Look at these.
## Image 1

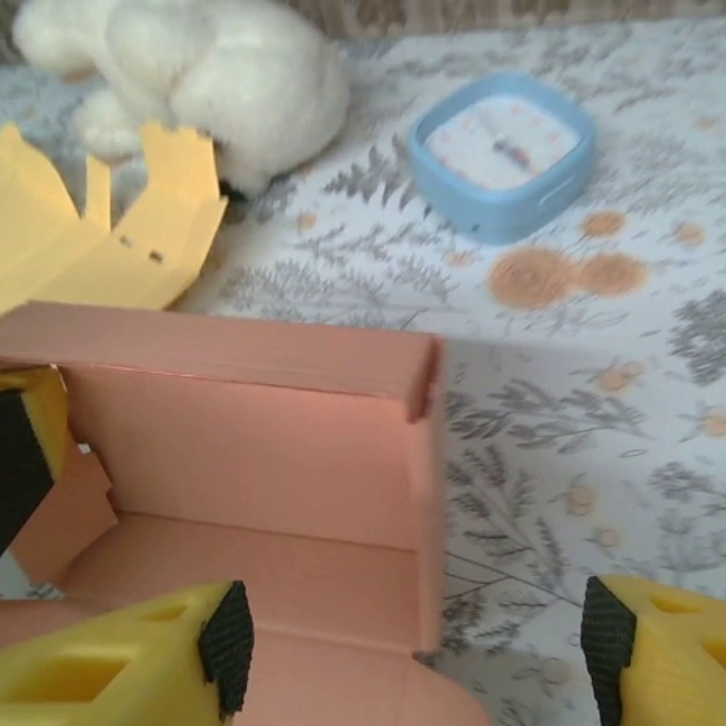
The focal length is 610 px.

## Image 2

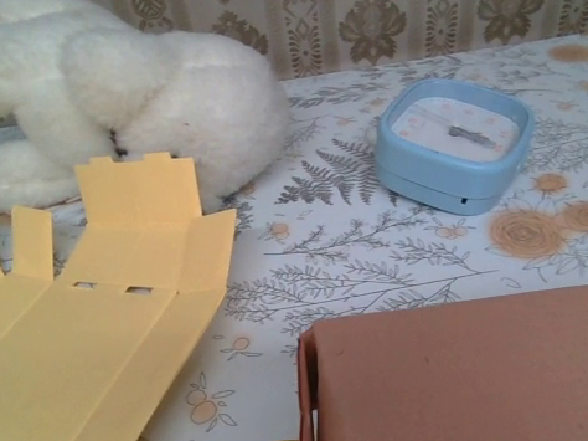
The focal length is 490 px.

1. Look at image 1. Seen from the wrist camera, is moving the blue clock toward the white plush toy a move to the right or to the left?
left
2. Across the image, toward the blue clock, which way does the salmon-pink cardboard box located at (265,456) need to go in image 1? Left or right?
right
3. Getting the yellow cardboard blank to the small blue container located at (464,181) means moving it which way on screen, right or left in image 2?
right
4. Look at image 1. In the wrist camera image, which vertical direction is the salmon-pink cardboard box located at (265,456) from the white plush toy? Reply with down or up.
down
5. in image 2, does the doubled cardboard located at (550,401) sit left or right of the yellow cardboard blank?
right
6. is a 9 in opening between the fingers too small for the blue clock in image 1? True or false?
false
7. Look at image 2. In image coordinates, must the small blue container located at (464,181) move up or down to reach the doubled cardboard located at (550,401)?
down
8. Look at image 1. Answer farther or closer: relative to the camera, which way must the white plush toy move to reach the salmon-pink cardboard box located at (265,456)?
closer
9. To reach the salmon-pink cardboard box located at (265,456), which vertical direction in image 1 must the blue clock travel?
down
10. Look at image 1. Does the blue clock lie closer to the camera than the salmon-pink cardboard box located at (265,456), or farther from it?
farther
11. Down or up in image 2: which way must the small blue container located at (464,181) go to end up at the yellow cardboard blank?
down
